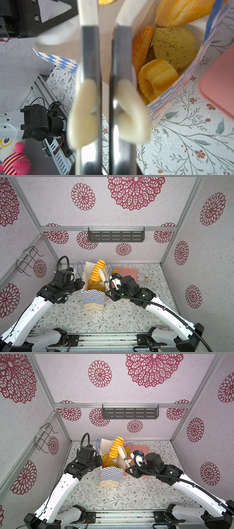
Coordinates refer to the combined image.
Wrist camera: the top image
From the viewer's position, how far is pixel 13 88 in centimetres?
62.9

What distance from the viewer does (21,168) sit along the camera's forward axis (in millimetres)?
487

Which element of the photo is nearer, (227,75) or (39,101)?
(227,75)

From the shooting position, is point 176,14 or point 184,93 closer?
point 176,14

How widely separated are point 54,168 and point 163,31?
506 mm

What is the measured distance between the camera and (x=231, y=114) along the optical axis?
1.001ft

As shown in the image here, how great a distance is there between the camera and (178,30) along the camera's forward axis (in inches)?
12.09

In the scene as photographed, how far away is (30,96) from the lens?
0.67 metres

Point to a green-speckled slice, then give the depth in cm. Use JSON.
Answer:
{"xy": [174, 45], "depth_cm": 30.7}

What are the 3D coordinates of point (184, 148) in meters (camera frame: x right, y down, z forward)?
(0.142, 0.122, 0.330)

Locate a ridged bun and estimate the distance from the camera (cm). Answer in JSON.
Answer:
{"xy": [157, 75], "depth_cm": 27.2}

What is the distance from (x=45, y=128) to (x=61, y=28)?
1.034 ft

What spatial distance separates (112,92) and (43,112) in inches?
16.39

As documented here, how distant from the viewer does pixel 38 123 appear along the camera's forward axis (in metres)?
0.39

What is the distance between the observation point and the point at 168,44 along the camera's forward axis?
31.2 cm

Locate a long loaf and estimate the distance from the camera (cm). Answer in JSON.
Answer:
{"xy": [188, 3], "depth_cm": 25.2}

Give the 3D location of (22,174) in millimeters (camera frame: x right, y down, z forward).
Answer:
(-333, 282, 493)

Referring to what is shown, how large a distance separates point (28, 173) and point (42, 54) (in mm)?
534

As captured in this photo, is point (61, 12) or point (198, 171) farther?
point (198, 171)

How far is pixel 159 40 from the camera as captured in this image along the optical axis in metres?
0.32
